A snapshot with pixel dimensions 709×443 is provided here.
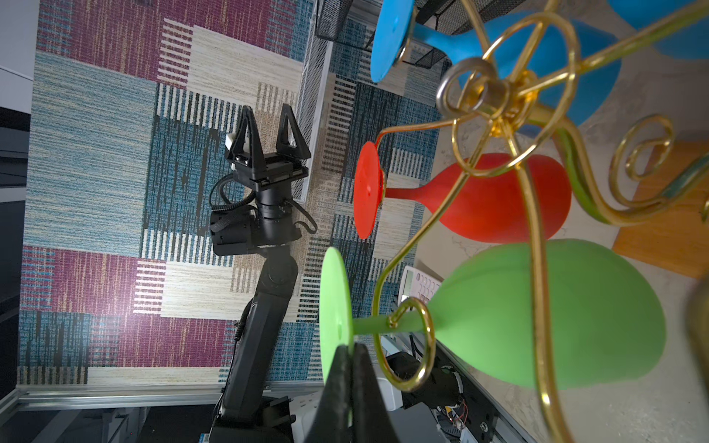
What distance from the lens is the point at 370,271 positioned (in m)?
0.794

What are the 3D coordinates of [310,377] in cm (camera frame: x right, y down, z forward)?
(-12.6, 46.6, 78.4)

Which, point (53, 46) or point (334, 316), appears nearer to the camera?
point (334, 316)

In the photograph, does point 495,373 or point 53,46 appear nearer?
point 495,373

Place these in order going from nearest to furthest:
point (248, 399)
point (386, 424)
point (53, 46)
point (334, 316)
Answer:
point (386, 424) < point (334, 316) < point (248, 399) < point (53, 46)

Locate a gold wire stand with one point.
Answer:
[499, 100]

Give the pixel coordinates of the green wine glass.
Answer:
[487, 314]

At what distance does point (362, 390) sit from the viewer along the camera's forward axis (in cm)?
7.0

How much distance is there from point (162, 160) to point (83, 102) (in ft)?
0.594

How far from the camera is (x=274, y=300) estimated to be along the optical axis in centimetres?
38.1

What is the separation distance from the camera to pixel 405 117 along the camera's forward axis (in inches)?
29.63

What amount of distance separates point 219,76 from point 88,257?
51.0 centimetres

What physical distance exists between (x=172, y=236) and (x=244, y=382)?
442 mm

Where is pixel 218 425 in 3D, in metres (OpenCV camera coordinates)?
(-0.181, 0.265, 0.341)

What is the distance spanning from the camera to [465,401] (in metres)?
0.478

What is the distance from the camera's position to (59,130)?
0.547m

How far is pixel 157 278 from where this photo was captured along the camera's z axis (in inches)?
25.04

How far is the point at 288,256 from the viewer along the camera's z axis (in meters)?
0.398

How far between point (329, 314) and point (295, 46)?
0.719 m
